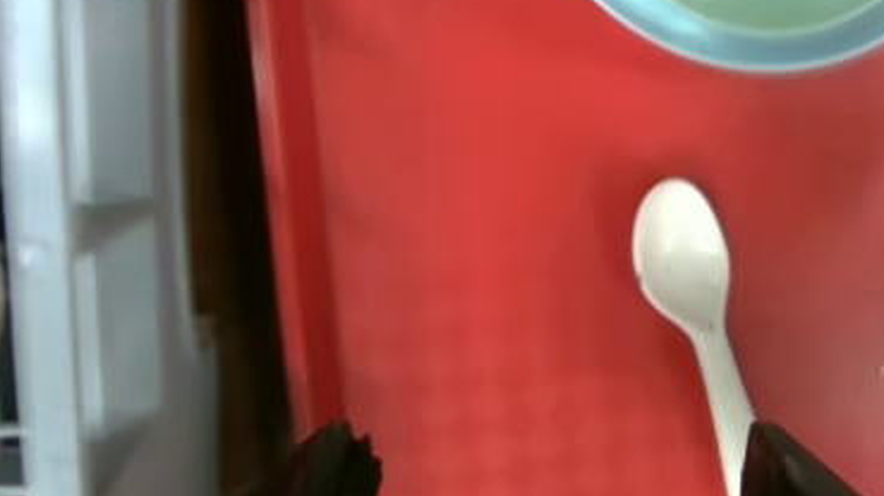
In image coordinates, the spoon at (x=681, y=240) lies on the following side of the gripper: right.
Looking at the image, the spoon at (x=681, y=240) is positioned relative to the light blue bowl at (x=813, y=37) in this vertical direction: down.
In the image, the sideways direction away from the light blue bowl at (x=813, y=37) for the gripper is left.
